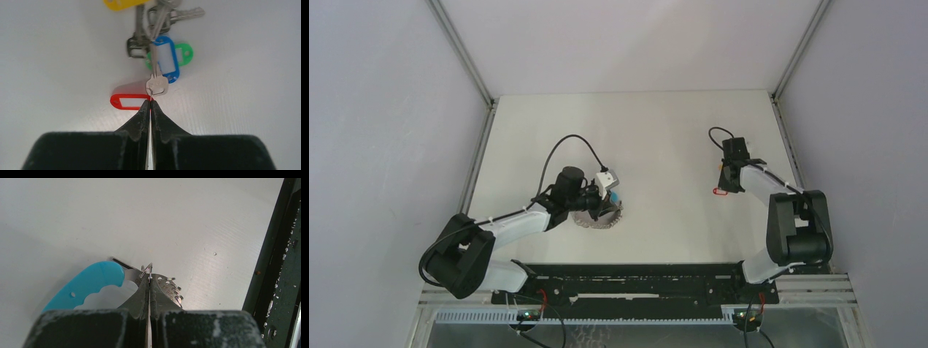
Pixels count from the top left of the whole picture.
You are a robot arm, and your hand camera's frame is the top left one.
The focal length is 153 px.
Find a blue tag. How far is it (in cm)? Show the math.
Position in the image: (165, 58)
Edge pixels: (162, 35), (173, 82)
Size in pixels = sqrt((173 - 162)^2 + (82 - 35)^2) = 48 px
True size: about 4.8 cm
Distance from the camera = focal length * true size / size in pixels = 153 * 4.8 / 48 = 15.3 cm
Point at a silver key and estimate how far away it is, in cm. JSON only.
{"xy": [157, 85], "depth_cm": 15.8}
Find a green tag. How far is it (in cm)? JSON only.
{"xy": [185, 54], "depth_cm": 15.6}
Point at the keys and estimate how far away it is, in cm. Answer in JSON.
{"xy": [149, 39], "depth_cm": 14.8}
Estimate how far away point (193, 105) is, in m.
0.178
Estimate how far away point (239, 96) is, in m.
0.179
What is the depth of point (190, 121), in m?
0.186
